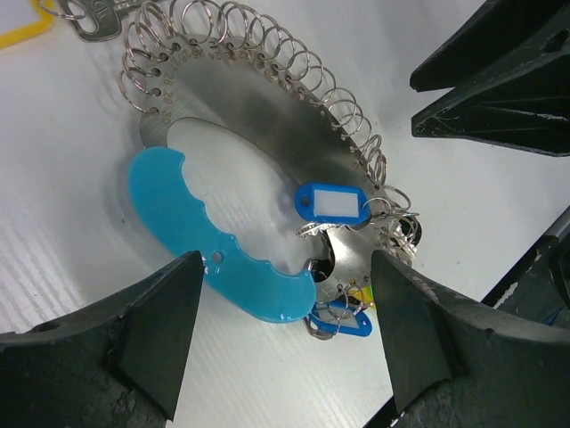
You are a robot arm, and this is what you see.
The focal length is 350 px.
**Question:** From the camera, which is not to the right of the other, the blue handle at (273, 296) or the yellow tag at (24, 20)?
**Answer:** The yellow tag.

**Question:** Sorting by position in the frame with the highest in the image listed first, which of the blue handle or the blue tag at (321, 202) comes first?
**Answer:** The blue tag.

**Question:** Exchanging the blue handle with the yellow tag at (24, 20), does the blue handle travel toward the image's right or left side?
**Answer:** Left.

